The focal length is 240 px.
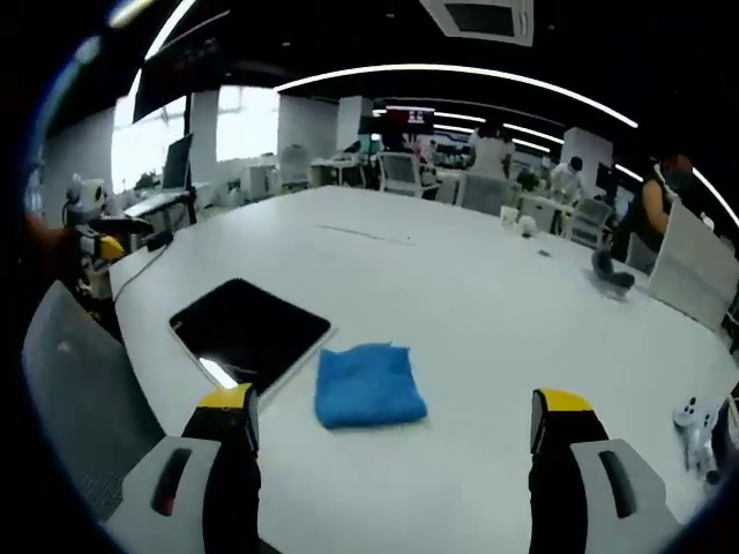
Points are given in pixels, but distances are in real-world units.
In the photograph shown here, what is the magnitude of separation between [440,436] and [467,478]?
0.163 feet

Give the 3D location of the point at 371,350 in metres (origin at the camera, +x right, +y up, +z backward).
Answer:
(-0.014, -0.072, -0.251)

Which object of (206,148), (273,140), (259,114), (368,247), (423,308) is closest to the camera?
(423,308)

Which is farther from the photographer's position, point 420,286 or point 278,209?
point 278,209

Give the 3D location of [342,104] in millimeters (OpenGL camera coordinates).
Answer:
(-1191, 5042, -5460)

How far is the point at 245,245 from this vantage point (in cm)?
51.4

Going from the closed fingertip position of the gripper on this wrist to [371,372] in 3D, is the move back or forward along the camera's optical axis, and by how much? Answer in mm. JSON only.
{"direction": "forward", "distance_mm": 101}

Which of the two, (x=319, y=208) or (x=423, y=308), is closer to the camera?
(x=423, y=308)

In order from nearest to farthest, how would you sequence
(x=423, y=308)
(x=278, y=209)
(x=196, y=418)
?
(x=196, y=418) < (x=423, y=308) < (x=278, y=209)

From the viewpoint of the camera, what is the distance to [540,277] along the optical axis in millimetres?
496

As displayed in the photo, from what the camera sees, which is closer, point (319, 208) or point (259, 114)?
point (319, 208)

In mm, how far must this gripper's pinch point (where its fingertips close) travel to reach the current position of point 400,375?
112

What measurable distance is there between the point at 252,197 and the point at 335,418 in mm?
4970

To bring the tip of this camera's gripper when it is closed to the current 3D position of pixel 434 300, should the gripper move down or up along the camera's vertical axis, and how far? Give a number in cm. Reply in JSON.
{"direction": "up", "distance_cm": 2.7}

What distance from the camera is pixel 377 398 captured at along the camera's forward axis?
0.199 m

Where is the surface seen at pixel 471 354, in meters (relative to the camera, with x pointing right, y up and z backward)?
(0.109, -0.090, -0.282)

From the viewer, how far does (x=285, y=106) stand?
14.717 ft

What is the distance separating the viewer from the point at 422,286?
41.6 centimetres

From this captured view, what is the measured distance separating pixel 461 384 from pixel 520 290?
28.6 cm

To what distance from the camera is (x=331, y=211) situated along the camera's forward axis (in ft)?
2.585

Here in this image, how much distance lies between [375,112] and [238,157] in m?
3.963

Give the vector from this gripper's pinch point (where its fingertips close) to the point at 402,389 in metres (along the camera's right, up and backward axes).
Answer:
(0.006, -0.045, -0.086)

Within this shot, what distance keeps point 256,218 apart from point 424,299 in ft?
2.045

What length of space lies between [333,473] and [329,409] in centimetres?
5.9

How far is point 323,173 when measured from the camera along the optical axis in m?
3.887

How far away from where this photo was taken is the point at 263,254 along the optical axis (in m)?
0.478

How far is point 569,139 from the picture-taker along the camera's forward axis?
3456mm
